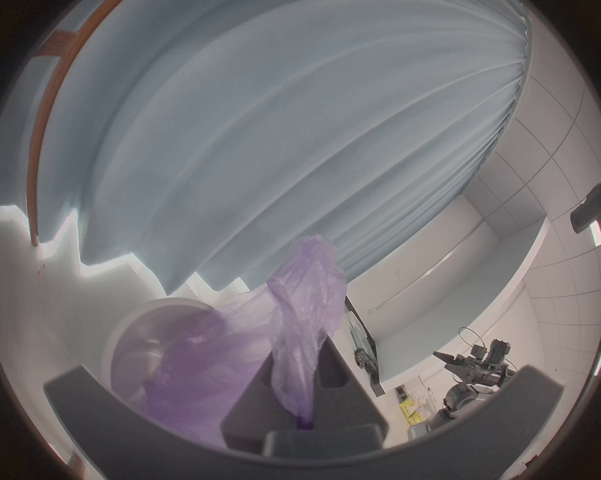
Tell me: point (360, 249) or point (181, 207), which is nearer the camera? point (181, 207)
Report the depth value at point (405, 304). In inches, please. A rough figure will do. 83 in
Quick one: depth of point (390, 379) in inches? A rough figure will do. 43 in
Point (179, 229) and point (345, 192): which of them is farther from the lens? point (345, 192)
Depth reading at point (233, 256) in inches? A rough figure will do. 17 in
